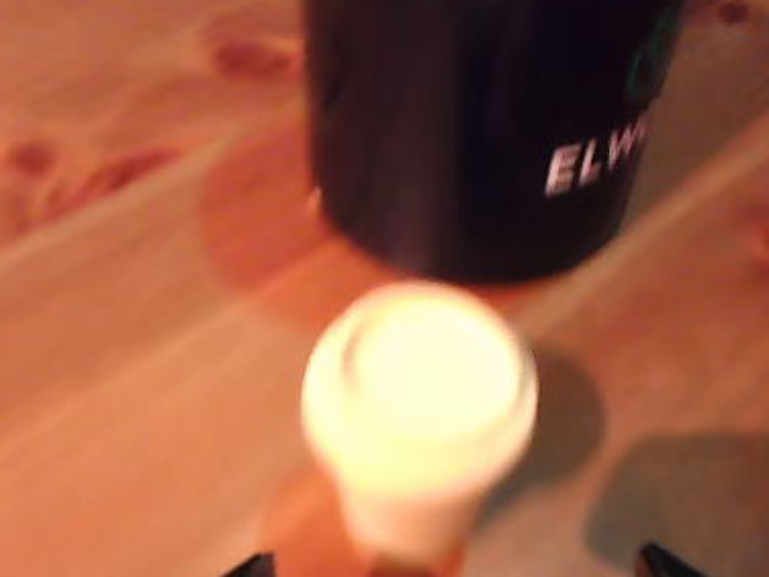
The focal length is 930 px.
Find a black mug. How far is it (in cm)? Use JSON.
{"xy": [493, 17], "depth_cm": 16.3}
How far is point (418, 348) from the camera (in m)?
0.15
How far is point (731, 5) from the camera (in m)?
0.29
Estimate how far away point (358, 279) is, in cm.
21.3
